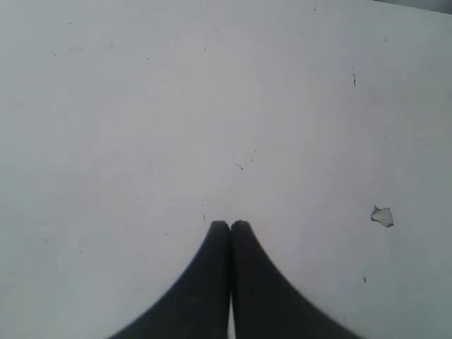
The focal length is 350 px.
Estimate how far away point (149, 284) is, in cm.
26.1
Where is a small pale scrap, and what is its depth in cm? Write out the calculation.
Position in the image: (383, 215)
Edge pixels: (371, 214), (392, 218)
Apparent span = sqrt((392 - 371)**2 + (218 - 214)**2) = 21 px
Physical span ~ 2.0 cm
Distance = focal length * physical span / apparent span = 350 * 2.0 / 21 = 33.3 cm
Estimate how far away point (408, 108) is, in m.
0.436
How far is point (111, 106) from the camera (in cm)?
38.5
